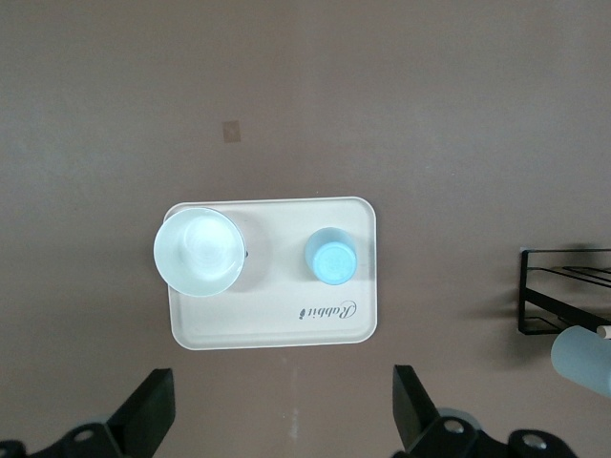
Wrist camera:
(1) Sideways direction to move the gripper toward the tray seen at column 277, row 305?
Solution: left
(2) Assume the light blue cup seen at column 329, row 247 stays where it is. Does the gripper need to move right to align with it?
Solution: Yes.
